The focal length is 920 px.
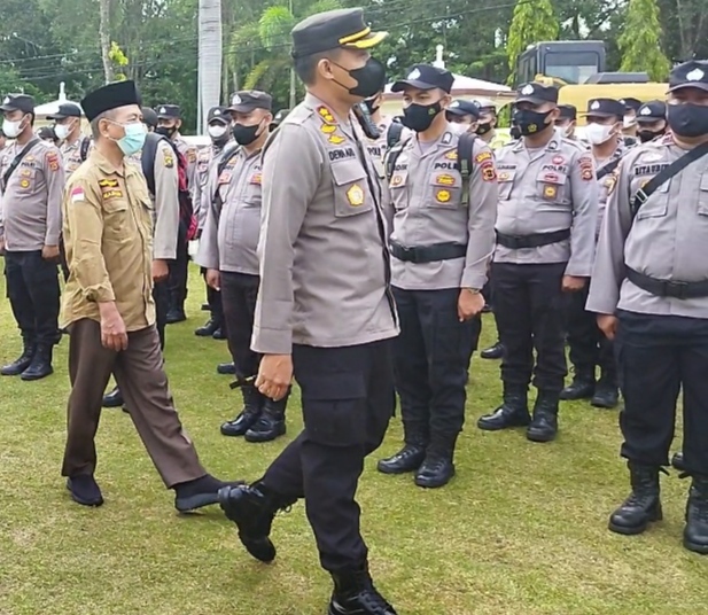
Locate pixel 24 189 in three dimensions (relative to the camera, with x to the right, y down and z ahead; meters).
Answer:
(-2.20, -0.79, 6.13)

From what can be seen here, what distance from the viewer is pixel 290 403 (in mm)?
5750

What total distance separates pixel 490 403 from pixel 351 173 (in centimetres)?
325

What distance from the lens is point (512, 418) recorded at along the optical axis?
524 centimetres

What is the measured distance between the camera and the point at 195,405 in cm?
573

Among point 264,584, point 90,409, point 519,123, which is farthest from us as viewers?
point 519,123

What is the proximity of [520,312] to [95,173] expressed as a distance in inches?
96.8

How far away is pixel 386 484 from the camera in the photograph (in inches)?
169

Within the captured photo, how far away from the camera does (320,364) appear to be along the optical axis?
9.36ft

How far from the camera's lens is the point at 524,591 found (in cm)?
325

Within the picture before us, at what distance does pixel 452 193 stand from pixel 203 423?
2092mm

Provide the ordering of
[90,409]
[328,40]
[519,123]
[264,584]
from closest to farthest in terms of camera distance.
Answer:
[328,40]
[264,584]
[90,409]
[519,123]

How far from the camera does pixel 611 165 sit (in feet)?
20.4

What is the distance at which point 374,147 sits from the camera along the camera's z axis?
17.5ft

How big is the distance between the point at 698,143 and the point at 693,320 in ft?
2.26

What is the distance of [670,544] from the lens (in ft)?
12.1

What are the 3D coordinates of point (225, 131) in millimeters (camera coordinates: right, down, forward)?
(-1108, -1518, 7902)

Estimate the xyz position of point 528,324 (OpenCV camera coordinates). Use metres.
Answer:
(0.98, 0.09, 5.14)

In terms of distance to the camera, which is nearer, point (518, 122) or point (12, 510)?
point (12, 510)

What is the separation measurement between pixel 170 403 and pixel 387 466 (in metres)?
1.14

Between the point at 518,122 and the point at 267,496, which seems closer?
the point at 267,496

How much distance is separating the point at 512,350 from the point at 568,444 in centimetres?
61

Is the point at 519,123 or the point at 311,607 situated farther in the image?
the point at 519,123
